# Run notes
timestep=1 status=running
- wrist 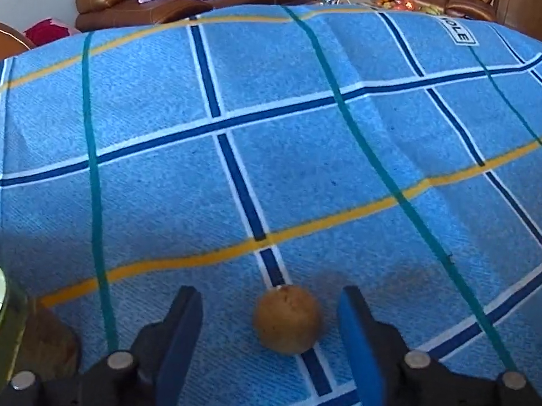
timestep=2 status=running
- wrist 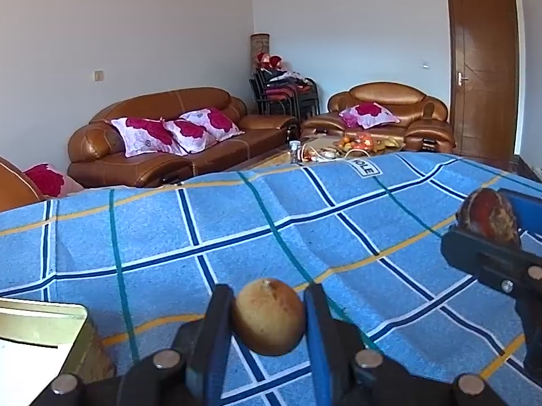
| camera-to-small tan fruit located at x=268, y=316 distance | 3.9 in. |
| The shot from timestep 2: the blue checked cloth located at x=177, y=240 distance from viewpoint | 12.4 in. |
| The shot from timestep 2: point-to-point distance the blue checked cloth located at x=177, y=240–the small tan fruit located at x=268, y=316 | 9.1 in. |
